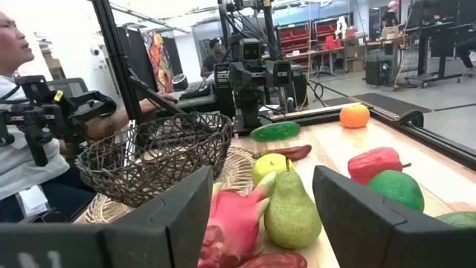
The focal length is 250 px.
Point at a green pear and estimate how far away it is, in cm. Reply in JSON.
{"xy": [293, 224], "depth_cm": 29.2}
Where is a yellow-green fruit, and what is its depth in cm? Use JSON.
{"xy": [271, 162], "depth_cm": 42.0}
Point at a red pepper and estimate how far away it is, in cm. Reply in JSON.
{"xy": [379, 160], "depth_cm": 38.2}
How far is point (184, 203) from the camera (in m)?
0.074
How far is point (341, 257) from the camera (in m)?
0.083
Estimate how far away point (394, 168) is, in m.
0.370
